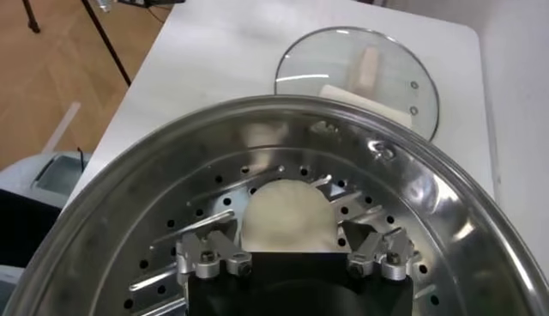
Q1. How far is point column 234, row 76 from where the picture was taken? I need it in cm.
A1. Roughly 47.8 centimeters.

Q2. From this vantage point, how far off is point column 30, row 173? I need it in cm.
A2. Roughly 90.4 centimeters.

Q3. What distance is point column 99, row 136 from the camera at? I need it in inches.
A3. Roughly 48.8 inches.

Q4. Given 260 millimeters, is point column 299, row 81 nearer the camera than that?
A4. Nope.

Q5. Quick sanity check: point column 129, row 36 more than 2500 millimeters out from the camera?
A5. Nope.

